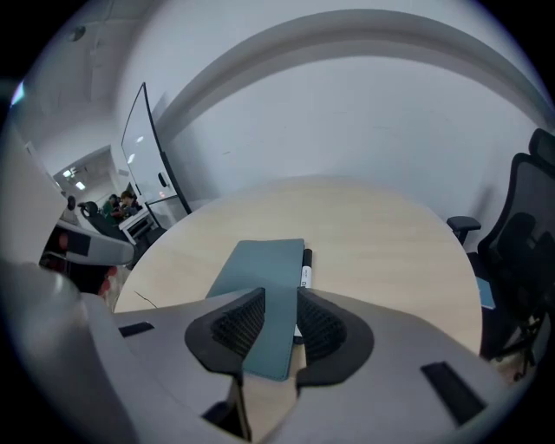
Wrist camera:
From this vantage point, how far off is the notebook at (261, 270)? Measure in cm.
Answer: 22.8 cm
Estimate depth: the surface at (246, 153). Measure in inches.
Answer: 31.3 in
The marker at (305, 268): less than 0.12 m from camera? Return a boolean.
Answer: false
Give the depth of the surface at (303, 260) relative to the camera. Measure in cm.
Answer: 22.5 cm
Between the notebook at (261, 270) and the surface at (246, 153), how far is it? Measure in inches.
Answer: 32.1 in
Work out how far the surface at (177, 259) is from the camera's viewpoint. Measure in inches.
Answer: 12.7 in
